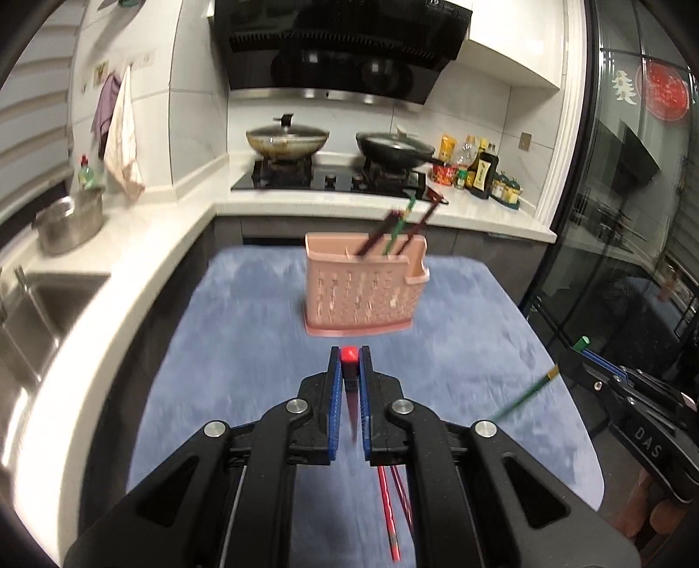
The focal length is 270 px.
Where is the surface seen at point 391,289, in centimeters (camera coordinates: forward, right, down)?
(39.6, 6.2, 0.8)

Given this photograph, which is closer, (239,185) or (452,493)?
(452,493)

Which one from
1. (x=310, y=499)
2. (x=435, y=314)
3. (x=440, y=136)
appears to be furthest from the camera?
(x=440, y=136)

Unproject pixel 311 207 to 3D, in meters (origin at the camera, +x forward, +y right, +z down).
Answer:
(0.754, -0.109, -0.220)

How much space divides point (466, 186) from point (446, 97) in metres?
0.49

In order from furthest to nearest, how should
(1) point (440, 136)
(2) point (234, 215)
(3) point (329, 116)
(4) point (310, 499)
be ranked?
1. (1) point (440, 136)
2. (3) point (329, 116)
3. (2) point (234, 215)
4. (4) point (310, 499)

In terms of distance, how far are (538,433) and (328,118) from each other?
134.7 centimetres

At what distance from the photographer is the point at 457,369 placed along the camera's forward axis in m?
0.39

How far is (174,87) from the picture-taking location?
0.49 meters

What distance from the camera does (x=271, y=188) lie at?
812mm

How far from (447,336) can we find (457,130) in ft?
4.01

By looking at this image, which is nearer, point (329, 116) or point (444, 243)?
point (444, 243)

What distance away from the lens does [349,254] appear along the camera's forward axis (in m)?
0.41

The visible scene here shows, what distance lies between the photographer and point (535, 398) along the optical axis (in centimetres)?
34.6

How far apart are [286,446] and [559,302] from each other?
135.3 cm

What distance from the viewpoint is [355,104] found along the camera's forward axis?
106.2cm

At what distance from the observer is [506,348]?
0.44 meters

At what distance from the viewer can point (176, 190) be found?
2.161ft

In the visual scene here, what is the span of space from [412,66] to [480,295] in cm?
96.4

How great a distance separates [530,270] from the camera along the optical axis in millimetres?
1024

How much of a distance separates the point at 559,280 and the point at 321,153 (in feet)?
4.25

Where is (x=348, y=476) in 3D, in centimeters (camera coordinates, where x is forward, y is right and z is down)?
(25.2, -0.1, 22.1)

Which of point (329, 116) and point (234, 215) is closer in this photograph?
point (234, 215)
